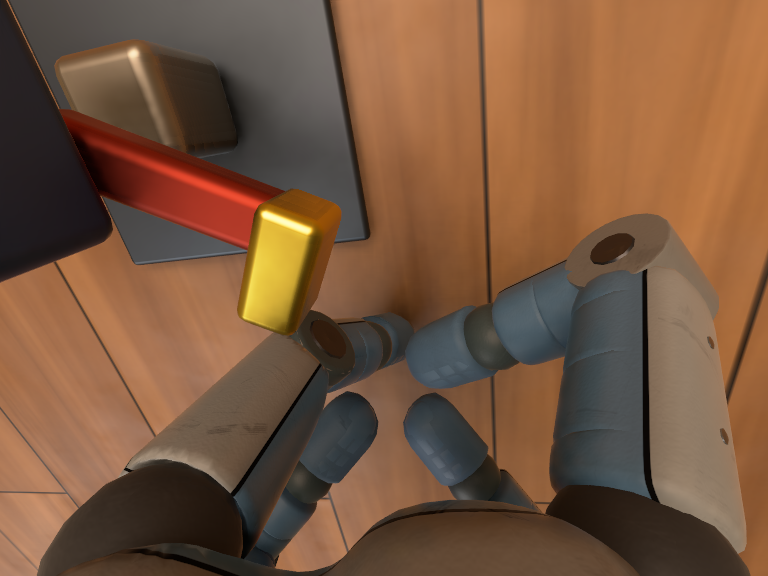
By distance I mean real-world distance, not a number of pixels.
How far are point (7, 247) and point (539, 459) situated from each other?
8.44 inches

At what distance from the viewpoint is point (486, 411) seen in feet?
0.58

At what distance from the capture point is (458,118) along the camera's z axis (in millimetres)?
123

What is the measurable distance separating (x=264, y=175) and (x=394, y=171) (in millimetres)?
49

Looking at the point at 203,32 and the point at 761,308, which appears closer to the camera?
the point at 203,32

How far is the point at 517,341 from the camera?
8.6cm

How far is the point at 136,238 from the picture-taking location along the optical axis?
15.3cm

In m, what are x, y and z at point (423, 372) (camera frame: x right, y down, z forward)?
(0.012, 0.026, 0.108)

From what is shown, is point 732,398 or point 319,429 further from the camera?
point 732,398

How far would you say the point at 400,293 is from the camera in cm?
15.5

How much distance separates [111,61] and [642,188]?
0.17m

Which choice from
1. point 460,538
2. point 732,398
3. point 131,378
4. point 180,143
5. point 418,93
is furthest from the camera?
point 131,378

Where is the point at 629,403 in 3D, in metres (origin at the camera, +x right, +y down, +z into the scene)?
(0.035, 0.016, 0.051)

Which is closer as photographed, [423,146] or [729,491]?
[729,491]

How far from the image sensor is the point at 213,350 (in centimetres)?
18.2

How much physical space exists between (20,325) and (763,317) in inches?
13.71

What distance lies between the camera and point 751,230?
127 mm

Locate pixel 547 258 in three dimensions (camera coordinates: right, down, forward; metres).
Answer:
(0.064, -0.012, 0.140)

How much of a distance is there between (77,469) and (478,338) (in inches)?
11.79

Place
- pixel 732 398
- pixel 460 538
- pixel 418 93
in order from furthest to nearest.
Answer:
1. pixel 732 398
2. pixel 418 93
3. pixel 460 538

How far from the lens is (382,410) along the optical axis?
18.5 cm

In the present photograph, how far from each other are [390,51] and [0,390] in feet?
0.96

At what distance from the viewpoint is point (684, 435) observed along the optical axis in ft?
0.15
